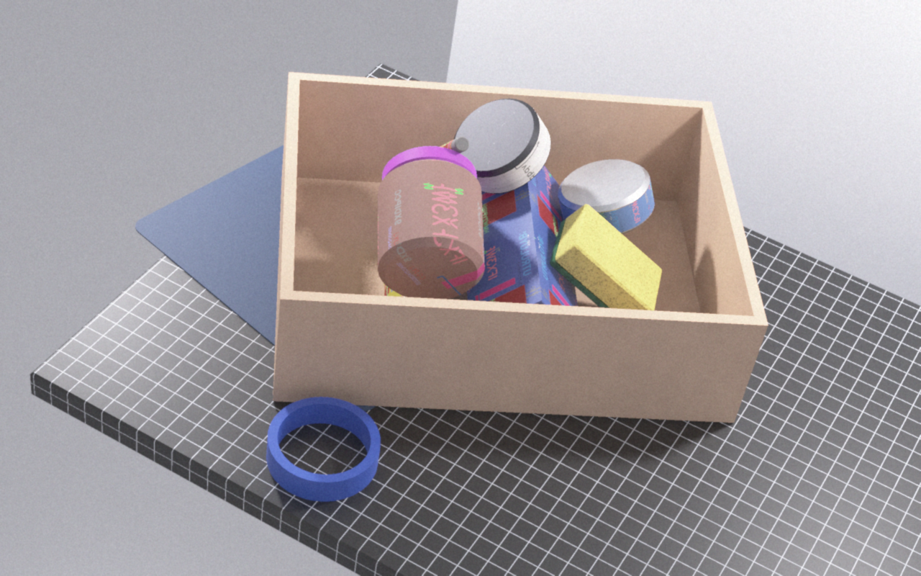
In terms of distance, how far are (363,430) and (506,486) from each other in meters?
0.13

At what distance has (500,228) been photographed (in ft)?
4.94

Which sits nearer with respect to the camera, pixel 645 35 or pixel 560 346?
pixel 560 346

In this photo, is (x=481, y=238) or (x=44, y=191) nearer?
(x=481, y=238)

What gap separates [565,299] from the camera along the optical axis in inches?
58.12

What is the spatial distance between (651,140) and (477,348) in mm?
344

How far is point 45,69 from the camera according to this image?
2.97 meters

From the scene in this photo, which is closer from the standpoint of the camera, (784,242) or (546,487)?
(546,487)

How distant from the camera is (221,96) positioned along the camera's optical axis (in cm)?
297.8

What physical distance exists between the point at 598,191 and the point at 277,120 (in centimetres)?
148.6

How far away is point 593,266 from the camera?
1.47 meters

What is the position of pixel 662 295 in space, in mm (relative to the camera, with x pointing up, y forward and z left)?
(-7, 1589, -188)

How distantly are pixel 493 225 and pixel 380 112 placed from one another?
172 mm

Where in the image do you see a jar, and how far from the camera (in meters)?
[430,224], 1.404 meters

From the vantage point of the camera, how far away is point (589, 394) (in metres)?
1.45

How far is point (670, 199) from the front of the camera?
169.0 centimetres

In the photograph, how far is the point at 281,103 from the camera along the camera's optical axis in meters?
2.98

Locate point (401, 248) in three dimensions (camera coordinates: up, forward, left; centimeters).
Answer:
(3.3, 140.3, 4.9)
